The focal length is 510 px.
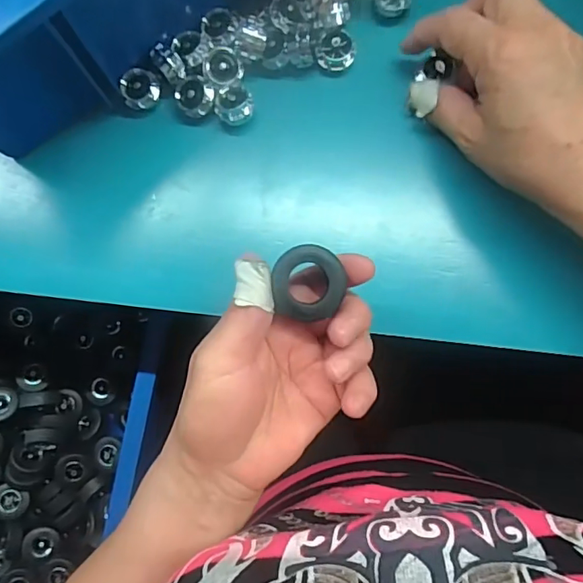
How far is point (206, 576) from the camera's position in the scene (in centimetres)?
22.3

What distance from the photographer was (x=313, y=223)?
0.327m

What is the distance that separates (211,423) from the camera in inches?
9.46

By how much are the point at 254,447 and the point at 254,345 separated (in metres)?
0.054

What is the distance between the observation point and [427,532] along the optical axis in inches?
9.35

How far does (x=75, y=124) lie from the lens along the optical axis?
13.25 inches

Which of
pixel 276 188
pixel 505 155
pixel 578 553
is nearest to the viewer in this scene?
pixel 578 553

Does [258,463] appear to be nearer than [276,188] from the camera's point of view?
Yes

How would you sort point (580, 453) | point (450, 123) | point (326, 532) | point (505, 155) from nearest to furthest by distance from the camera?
point (326, 532)
point (505, 155)
point (450, 123)
point (580, 453)

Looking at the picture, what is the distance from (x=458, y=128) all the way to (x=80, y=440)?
0.459m

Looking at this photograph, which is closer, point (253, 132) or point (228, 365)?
point (228, 365)

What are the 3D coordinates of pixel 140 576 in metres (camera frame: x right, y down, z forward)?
(-0.077, 0.145, 0.253)

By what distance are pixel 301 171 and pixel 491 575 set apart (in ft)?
0.801

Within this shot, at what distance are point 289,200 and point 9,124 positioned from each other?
0.175 metres

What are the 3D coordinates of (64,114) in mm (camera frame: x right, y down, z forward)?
(-144, -112, 324)

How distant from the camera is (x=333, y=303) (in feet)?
0.831

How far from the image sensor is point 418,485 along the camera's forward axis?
12.68 inches

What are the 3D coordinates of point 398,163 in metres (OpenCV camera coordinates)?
(0.068, -0.081, 0.333)

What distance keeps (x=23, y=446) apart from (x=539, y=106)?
20.46 inches

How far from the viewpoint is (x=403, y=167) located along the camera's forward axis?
0.332 meters

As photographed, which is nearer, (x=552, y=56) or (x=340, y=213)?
(x=552, y=56)

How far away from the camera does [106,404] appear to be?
0.525 m
